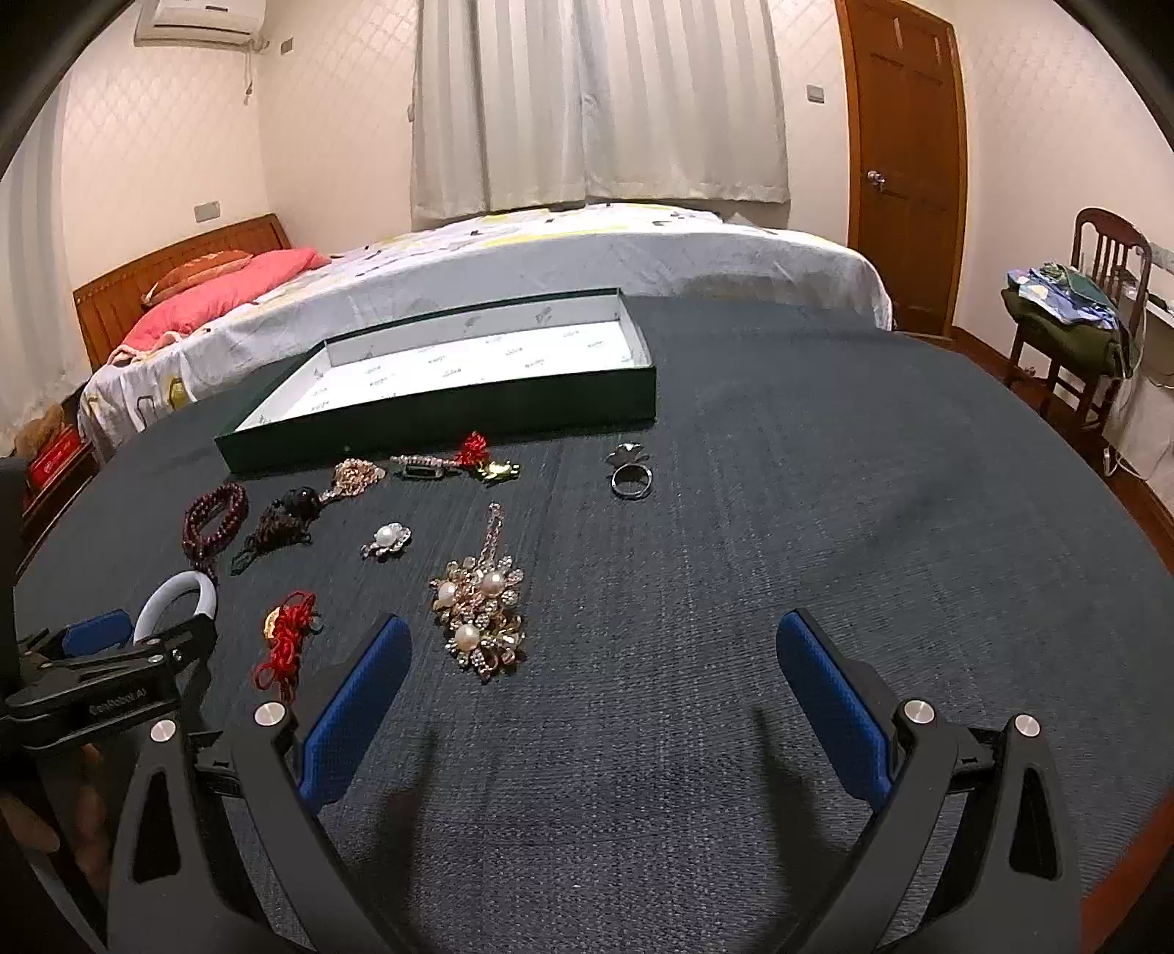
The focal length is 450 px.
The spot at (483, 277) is 0.026 meters above the work surface.
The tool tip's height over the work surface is 0.026 meters.
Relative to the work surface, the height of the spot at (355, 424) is 0.023 meters.
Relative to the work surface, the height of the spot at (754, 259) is 0.032 meters.
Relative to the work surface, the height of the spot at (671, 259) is 0.030 meters.
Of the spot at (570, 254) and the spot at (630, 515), the spot at (630, 515) is lower.
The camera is 0.135 meters above the work surface.
